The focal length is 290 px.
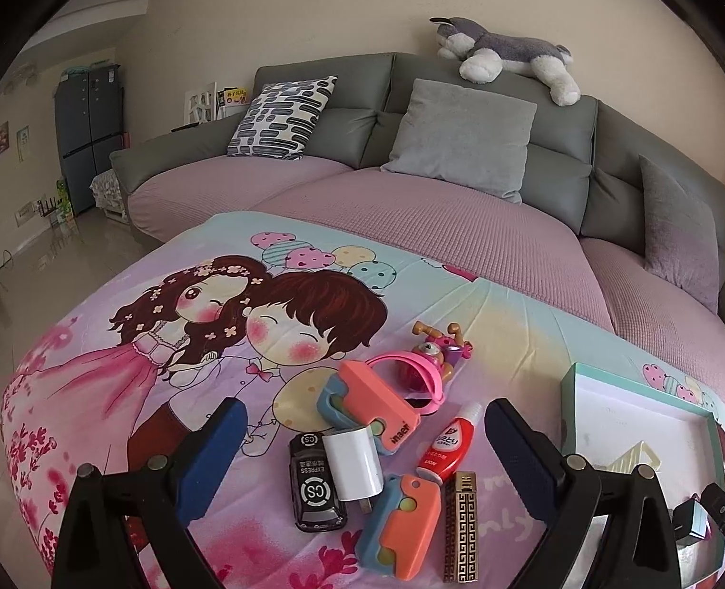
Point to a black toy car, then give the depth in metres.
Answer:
[316,484], 0.144 metres

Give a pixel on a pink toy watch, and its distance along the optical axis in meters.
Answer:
(413,377), 0.214 meters

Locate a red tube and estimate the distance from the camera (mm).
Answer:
(449, 450), 172 mm

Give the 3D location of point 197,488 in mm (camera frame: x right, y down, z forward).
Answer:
(-48, 55, 60)

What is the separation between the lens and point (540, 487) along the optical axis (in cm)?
5.9

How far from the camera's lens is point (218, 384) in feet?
0.730

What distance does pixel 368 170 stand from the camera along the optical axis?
0.804 meters

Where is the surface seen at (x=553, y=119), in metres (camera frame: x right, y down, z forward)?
(0.615, -0.591, 0.679)

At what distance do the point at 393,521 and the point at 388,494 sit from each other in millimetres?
19

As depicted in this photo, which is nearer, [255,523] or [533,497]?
[533,497]

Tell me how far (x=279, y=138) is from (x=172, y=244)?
68.8 cm

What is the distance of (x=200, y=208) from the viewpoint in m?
0.675

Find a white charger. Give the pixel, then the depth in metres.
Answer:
(354, 460), 0.145 metres

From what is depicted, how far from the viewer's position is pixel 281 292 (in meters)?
0.313

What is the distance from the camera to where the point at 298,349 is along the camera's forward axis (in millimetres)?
257

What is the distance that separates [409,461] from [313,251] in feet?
0.954

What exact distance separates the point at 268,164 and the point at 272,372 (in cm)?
83.8

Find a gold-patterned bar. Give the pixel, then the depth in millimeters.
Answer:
(462, 526), 129 millimeters

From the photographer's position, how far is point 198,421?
0.627 ft

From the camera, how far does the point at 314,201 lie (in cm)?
58.1

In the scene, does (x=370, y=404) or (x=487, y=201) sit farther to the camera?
(x=487, y=201)

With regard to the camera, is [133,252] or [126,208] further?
[133,252]

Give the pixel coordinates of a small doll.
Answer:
(437, 348)
